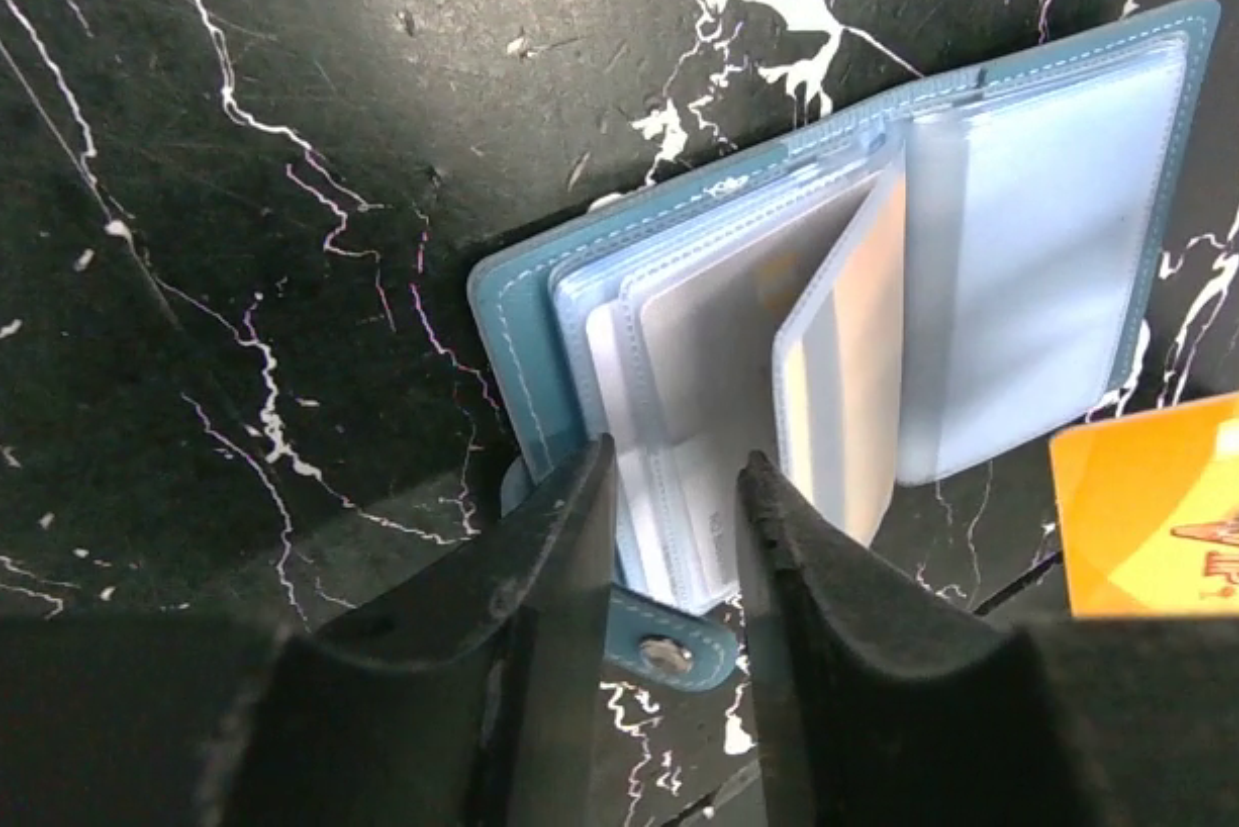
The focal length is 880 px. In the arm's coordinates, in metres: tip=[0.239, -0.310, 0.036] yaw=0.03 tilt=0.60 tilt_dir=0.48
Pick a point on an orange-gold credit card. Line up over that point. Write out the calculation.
Orange-gold credit card: pixel (1173, 472)
Spot straight below the gripper: (657, 440)
Offset right in the image ≈ 0.053 m
Offset up in the image ≈ 0.012 m (measured parallel to the ground, though from here the point appears below the landing spot)
Image right, in the arm's axes = (cos(yaw), sin(yaw)) = (cos(0.03), sin(0.03)) = (1.000, 0.030)
Image up, in the arm's axes = (-sin(yaw), cos(yaw)) = (-0.030, 1.000)
Move = offset right · image right + offset up · image up = 0.053 · (1.000, 0.030) + 0.012 · (-0.030, 1.000) = (0.053, 0.014) m
New position = tip + move = (0.239, -0.310) + (0.053, 0.014) = (0.292, -0.296) m
Distance to move = √(0.053² + 0.014²) = 0.055 m
Lined up already (within 0.02 m)? 0.055 ≥ 0.02, so no
